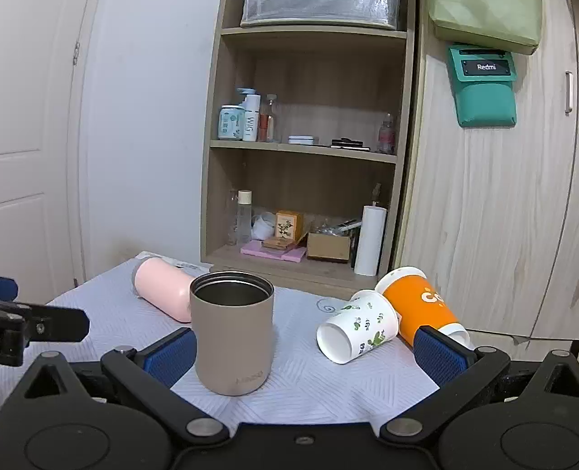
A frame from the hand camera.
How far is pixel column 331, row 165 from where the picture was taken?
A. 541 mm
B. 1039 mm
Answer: B
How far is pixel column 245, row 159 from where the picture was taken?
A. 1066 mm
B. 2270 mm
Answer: A
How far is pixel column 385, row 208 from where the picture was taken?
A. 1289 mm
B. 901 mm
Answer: B
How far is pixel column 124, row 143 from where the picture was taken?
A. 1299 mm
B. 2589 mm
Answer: A
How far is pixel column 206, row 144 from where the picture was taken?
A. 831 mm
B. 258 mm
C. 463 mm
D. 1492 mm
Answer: A
